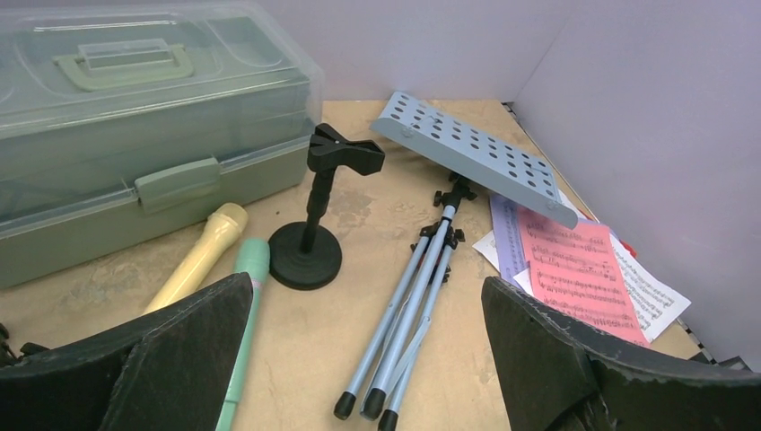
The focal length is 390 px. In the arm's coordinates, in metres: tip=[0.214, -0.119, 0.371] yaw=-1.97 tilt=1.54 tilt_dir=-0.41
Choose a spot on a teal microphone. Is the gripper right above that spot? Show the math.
Teal microphone: at (252, 262)
Spot straight below the gripper: below the picture
Error right in the picture ≈ -0.074 m
Error up in the picture ≈ 0.197 m
Picture right, in the arm's axes = (cos(yaw), sin(yaw)) = (cos(-1.97), sin(-1.97)) = (-0.389, -0.921)
Picture up, in the arm's axes = (-sin(yaw), cos(yaw)) = (0.921, -0.389)
Move = error right * picture right + error up * picture up = -0.074 * (-0.389, -0.921) + 0.197 * (0.921, -0.389) = (0.210, -0.008) m
Target = tip + move = (0.214, -0.119) + (0.210, -0.008) = (0.424, -0.127) m
Distance to move = sqrt(0.210^2 + (-0.008)^2) = 0.210 m
Lined up (within 0.02 m)? 0.210 >= 0.02, so no
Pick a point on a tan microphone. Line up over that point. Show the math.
Tan microphone: at (225, 224)
Spot straight below the gripper: below the picture
Error right in the picture ≈ -0.120 m
Error up in the picture ≈ 0.245 m
Picture right, in the arm's axes = (cos(yaw), sin(yaw)) = (cos(-1.97), sin(-1.97)) = (-0.389, -0.921)
Picture up, in the arm's axes = (-sin(yaw), cos(yaw)) = (0.921, -0.389)
Move = error right * picture right + error up * picture up = -0.120 * (-0.389, -0.921) + 0.245 * (0.921, -0.389) = (0.272, 0.015) m
Target = tip + move = (0.214, -0.119) + (0.272, 0.015) = (0.486, -0.104) m
Distance to move = sqrt(0.272^2 + 0.015^2) = 0.272 m
Already lined up (within 0.02 m)? 0.272 >= 0.02, so no
